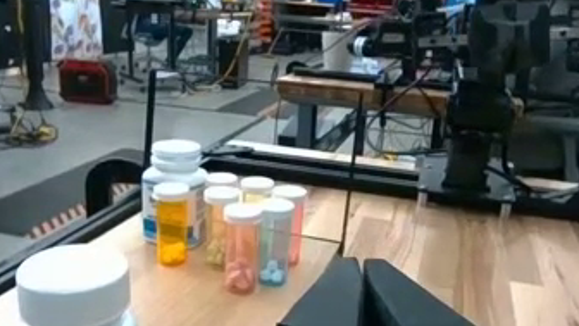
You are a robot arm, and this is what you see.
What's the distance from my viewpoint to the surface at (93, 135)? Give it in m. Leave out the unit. 4.17
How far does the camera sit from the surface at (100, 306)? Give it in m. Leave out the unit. 0.24
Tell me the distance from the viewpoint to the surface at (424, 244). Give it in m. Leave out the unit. 0.62
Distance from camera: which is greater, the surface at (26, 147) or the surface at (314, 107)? surface at (26, 147)
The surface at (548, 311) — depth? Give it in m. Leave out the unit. 0.49
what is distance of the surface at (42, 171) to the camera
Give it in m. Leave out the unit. 3.36
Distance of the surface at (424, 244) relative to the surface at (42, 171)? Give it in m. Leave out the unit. 3.17
